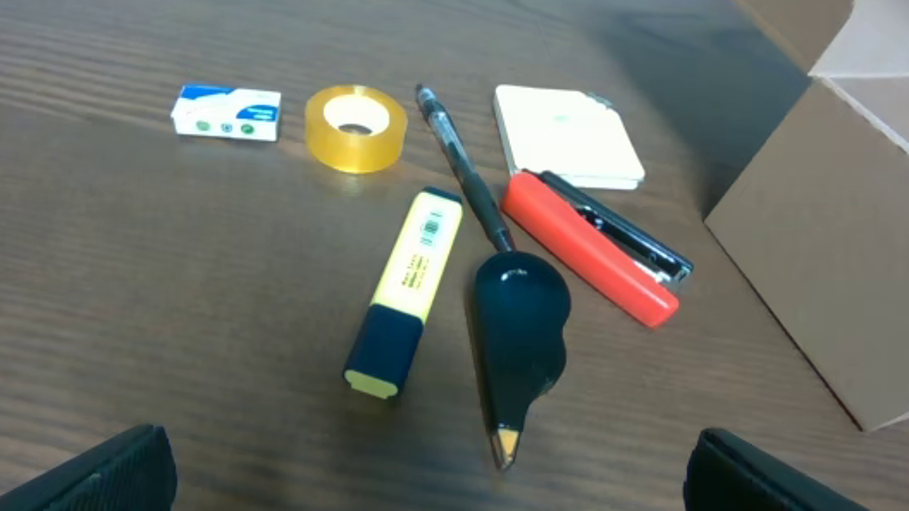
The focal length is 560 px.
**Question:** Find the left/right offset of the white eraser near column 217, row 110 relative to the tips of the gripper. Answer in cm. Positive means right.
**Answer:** -10.9

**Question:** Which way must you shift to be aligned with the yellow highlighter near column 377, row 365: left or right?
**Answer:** left

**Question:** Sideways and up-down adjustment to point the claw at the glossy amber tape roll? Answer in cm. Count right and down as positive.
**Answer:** -3.9, -0.8

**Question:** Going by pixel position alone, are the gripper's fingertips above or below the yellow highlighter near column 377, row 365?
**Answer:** below

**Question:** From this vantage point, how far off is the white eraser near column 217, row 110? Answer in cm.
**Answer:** 29.3

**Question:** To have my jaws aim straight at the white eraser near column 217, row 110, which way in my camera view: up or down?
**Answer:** up

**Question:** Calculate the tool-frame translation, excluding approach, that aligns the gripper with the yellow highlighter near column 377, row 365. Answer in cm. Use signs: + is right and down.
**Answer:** -1.8, 5.9

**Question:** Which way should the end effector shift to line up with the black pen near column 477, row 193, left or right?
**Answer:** right

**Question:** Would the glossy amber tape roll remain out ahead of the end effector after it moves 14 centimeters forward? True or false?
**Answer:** true

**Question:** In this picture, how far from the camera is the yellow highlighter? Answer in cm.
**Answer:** 21.6

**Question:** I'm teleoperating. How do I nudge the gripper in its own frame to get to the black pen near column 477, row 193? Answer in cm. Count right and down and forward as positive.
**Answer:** 2.8, 2.7, 21.3

